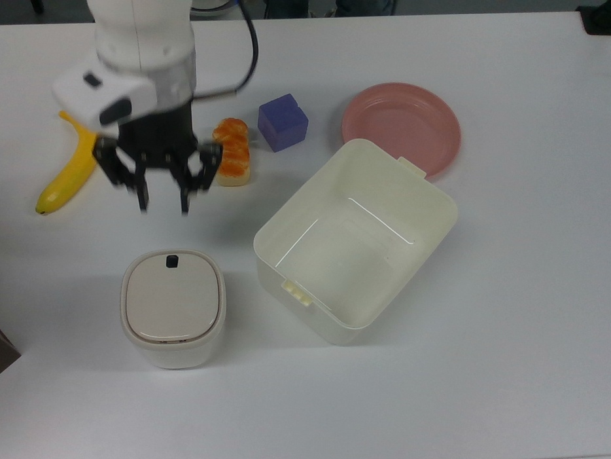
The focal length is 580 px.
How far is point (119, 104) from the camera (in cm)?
50.2
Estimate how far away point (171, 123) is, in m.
0.557
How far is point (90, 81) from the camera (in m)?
0.508
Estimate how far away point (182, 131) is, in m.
0.578
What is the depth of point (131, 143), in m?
0.578
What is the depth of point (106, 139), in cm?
62.4
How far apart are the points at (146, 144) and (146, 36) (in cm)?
12.2
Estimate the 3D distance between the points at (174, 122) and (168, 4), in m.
0.127
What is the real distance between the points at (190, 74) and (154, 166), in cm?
13.5
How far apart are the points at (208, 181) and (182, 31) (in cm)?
18.8
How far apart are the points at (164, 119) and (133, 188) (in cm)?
13.4
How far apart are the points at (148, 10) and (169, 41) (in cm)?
3.8
